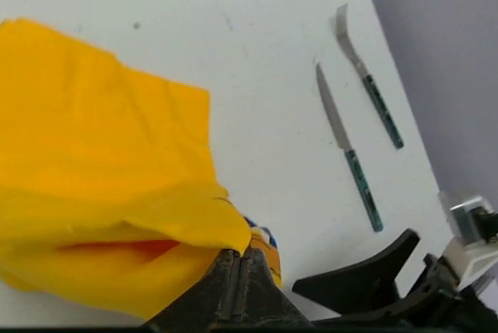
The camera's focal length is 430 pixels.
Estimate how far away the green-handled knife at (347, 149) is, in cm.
56.7
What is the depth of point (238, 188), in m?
0.460
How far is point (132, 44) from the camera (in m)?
0.413
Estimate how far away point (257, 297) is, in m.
0.096
